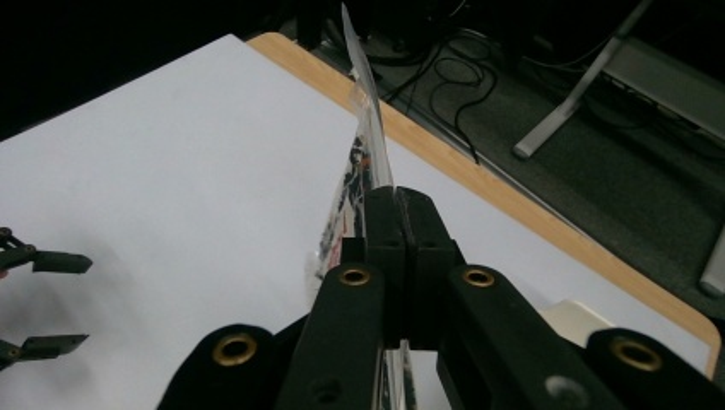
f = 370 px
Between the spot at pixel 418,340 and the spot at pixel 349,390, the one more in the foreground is the spot at pixel 349,390.
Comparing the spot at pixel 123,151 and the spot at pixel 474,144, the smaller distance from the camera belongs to the spot at pixel 123,151.
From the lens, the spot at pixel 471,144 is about 1.420 m away.
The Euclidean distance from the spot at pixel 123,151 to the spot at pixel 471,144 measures 1.204 m.
